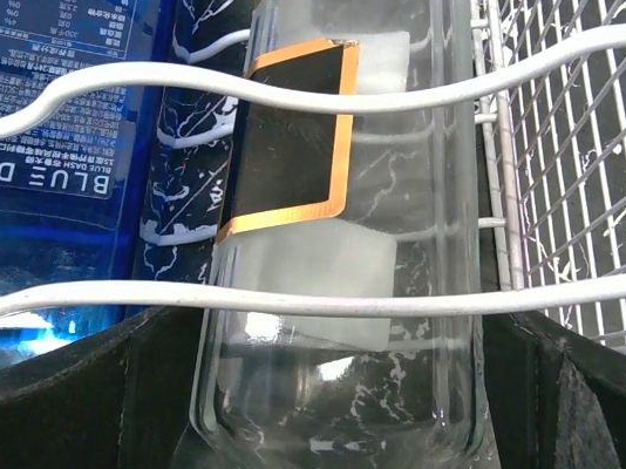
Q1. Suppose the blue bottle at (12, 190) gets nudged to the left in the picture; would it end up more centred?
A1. No.

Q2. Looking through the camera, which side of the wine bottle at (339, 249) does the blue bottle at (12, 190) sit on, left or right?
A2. Left.

